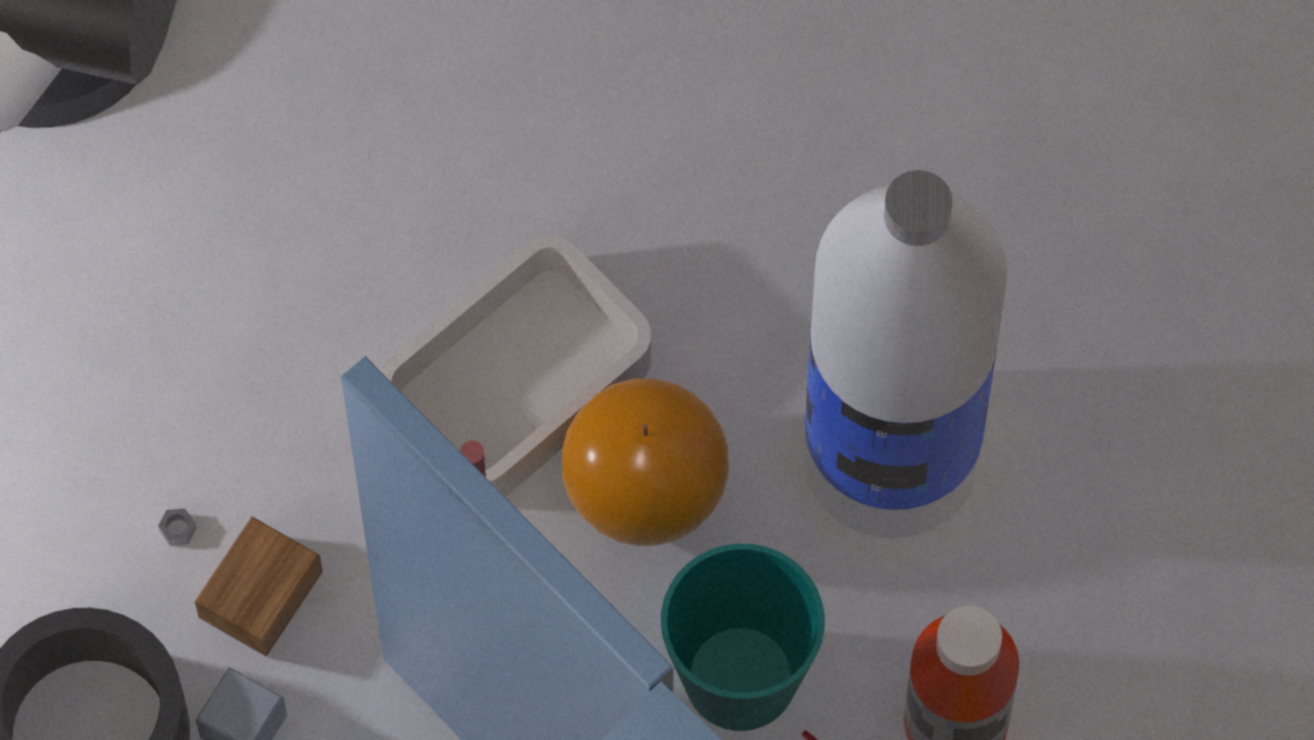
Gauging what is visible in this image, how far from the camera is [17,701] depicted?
2.577m

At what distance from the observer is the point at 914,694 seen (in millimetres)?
2513

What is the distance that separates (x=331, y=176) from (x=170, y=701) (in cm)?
30.9

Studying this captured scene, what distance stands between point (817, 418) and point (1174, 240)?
0.249m

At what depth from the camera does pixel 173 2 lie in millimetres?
2256

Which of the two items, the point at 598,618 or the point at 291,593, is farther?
the point at 291,593

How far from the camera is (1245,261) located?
8.775 ft

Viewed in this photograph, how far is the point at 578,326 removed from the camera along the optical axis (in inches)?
104.66

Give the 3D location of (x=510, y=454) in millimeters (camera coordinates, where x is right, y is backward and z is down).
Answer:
(-72, -2601, 41)

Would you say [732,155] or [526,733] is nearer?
[526,733]

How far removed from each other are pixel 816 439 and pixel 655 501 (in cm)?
8.3

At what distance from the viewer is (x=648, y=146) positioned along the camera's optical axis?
269.9 cm

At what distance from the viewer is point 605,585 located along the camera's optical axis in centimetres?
260.9

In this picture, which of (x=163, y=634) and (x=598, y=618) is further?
(x=163, y=634)

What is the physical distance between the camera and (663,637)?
2510 millimetres

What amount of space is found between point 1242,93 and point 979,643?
0.393 meters

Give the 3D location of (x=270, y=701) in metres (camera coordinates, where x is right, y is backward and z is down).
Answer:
(-0.186, -2.554, 0.160)
